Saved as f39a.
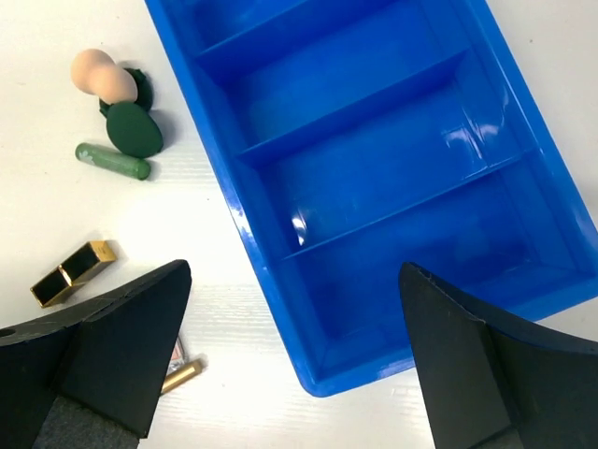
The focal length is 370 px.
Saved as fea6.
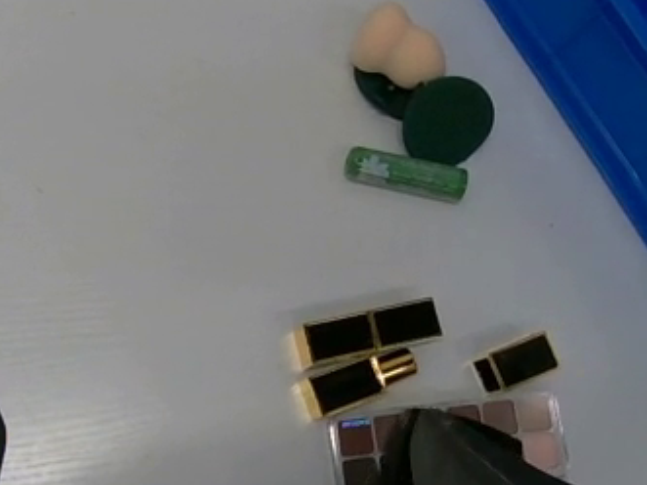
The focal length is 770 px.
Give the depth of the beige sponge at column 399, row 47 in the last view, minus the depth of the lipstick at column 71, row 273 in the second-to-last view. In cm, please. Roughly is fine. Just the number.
9

